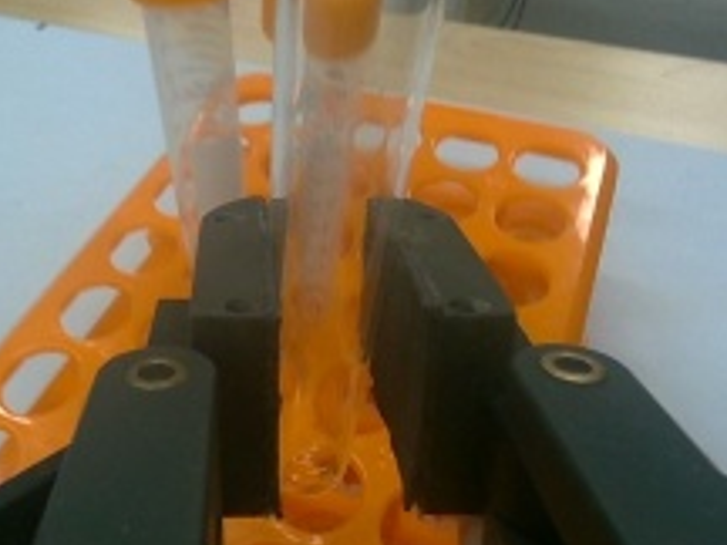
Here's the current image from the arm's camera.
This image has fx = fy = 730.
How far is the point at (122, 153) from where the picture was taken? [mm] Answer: Roughly 294 mm.
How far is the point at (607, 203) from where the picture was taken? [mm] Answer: Roughly 206 mm.
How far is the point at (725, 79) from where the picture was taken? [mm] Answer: Roughly 364 mm.
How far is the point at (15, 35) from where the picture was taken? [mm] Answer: Roughly 362 mm.
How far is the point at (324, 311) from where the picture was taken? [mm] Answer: Roughly 83 mm.
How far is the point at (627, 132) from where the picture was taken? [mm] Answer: Roughly 333 mm.
